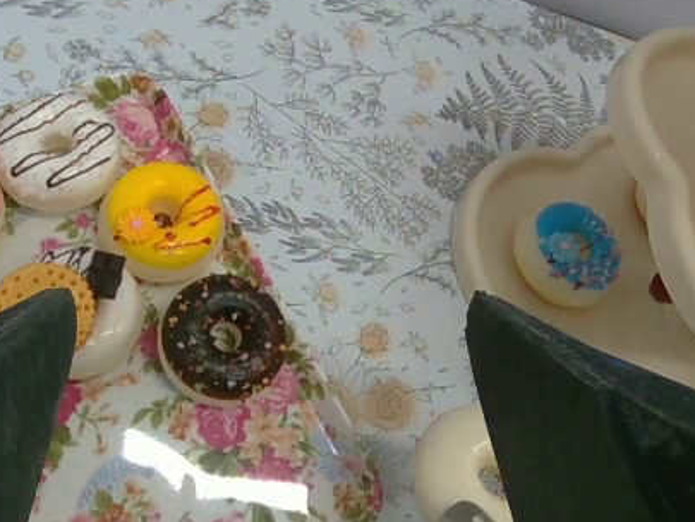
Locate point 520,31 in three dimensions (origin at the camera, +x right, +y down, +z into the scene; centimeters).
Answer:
(13.8, -18.4, 54.7)

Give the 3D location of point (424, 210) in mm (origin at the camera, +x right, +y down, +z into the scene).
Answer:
(50, -34, 452)

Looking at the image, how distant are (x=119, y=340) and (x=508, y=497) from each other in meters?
0.246

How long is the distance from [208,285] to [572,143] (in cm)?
30.8

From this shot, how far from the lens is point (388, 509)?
0.373 meters

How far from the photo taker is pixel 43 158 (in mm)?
339

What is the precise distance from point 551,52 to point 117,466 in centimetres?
44.6

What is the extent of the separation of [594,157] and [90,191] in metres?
0.357

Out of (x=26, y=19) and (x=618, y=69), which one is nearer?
(x=618, y=69)

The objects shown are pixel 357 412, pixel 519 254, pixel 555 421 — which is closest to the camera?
pixel 555 421

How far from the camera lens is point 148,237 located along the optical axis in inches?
13.52

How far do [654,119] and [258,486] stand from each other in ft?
0.899

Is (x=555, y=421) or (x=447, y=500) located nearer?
(x=555, y=421)

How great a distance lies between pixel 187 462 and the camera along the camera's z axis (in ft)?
1.120

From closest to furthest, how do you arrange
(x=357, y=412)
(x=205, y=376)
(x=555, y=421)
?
(x=555, y=421)
(x=205, y=376)
(x=357, y=412)

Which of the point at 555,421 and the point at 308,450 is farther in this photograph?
the point at 308,450

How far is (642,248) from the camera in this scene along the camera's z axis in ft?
1.603

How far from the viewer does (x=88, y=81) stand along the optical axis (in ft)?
1.318

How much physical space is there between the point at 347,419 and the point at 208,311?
0.315 feet

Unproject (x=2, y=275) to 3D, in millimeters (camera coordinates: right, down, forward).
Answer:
(-184, 8, 342)

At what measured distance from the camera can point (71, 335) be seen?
14.3 cm

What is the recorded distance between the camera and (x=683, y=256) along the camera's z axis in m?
0.310

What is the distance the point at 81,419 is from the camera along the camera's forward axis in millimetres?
330
